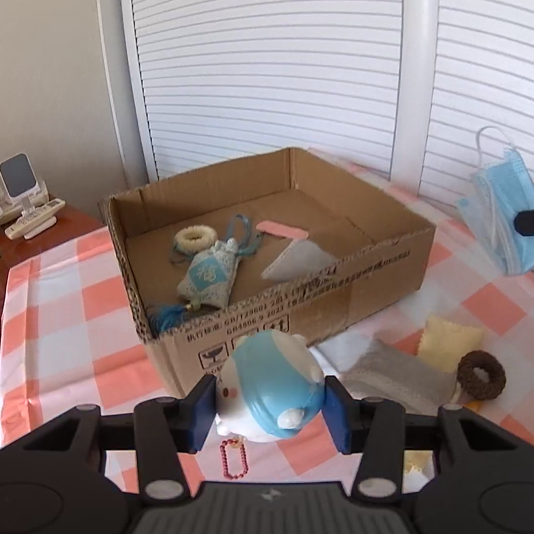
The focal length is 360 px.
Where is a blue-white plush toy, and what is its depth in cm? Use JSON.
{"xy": [270, 391], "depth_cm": 12.6}
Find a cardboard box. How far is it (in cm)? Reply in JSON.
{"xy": [357, 208], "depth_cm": 38.5}
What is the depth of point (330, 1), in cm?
43.3
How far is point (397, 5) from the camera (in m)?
0.377
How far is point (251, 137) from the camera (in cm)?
71.5
